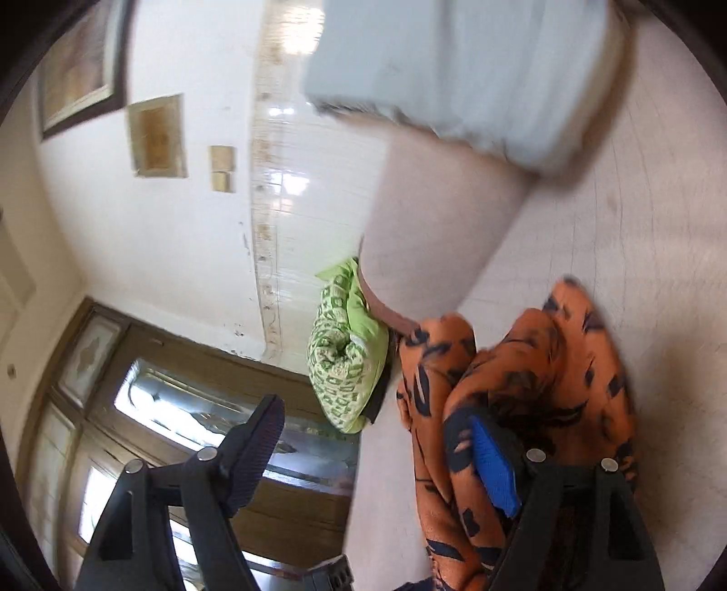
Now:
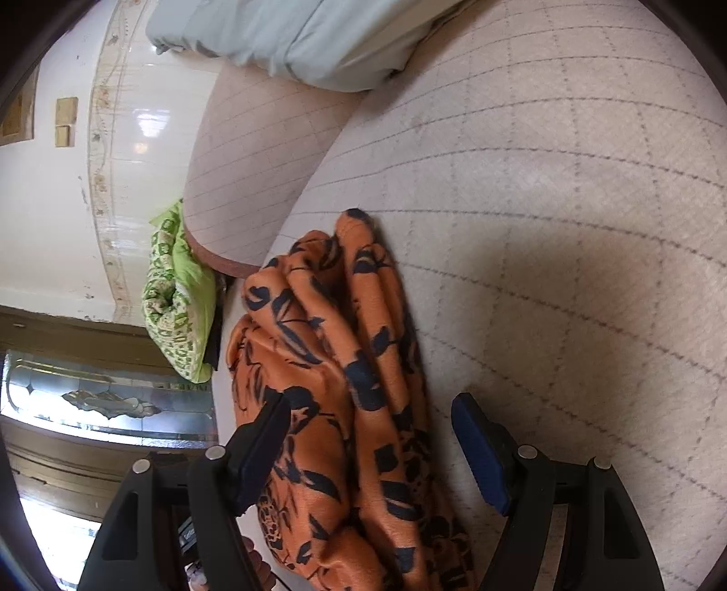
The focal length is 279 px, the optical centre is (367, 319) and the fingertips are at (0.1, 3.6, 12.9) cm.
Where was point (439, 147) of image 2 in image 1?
[639, 225]
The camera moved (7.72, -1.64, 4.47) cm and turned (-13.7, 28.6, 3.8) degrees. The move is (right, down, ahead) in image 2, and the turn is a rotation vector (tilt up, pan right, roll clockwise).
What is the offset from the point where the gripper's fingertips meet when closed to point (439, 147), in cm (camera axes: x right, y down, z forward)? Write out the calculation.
Match in image 1: (639, 225)
Lens distortion: too large to triangulate
Estimated depth ≈ 14.7 cm
Right of the camera ≈ 4.5 cm
Down from the camera ≈ -10.7 cm
From the fingertips = (right, down, depth) − fingertips = (4.5, -10.7, 14.7) − (0.1, 3.6, 12.9) = (4.4, -14.3, 1.8) cm
Would the fingertips close on that exact spot? no
